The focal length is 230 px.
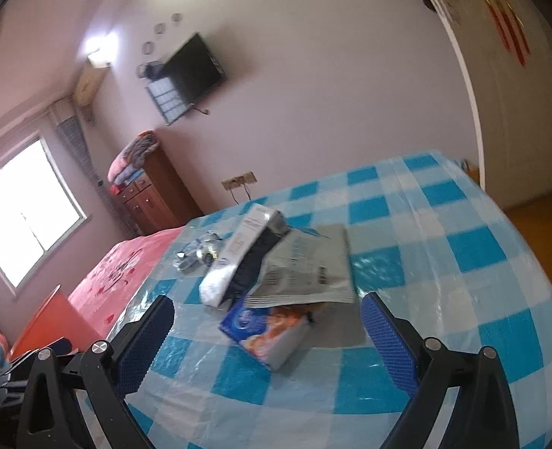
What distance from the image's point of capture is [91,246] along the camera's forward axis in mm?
2138

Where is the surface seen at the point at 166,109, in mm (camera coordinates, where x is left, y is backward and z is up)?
(866, -1551, 926)

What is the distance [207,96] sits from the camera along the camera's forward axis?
146.1cm

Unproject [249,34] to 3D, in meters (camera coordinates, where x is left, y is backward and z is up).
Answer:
(0.154, -1.063, 1.163)

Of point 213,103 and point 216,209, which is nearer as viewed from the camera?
point 213,103

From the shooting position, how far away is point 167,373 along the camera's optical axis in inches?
7.99

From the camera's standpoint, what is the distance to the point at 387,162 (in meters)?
0.393

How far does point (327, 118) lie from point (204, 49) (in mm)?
910

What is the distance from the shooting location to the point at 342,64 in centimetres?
102.3

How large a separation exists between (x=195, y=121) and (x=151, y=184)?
2.330 feet

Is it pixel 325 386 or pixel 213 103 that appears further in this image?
pixel 213 103

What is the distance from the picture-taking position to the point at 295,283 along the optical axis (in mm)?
193

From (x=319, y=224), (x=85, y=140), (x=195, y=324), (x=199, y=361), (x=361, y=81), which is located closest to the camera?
(x=199, y=361)

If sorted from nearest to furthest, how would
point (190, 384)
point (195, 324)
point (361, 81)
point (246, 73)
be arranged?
point (190, 384), point (195, 324), point (361, 81), point (246, 73)

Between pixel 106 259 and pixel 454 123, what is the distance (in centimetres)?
250.0

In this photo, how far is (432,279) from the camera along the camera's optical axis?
17.2 centimetres

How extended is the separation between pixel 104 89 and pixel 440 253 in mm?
3043

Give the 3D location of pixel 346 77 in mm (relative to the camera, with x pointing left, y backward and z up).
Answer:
(-398, -1066, 818)

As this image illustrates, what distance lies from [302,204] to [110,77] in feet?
8.691

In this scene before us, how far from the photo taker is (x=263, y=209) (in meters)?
0.277

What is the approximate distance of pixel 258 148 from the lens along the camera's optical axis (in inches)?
62.88

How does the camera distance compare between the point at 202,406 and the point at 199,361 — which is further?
the point at 199,361

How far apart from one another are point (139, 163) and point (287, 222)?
1889 millimetres
